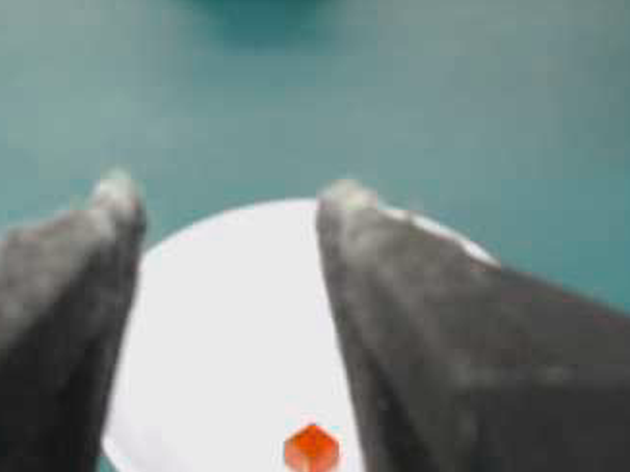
the spot at pixel <436, 126> distance to camera (centimetres) = 62
the spot at pixel <353, 68> depth (centimetres) = 66
the spot at pixel <594, 56> minus the block at pixel <311, 451> depth (centimetres) = 23
nearest to cam (the spot at pixel <197, 457>|the spot at pixel <220, 31>) = spot at pixel <197, 457>
the spot at pixel <494, 26> distance from lens (centimetres) = 69
the spot at pixel <538, 6> depth value (centimetres) = 71
distance between the spot at pixel <197, 457> and the spot at pixel <594, 56> (centimetres) = 34
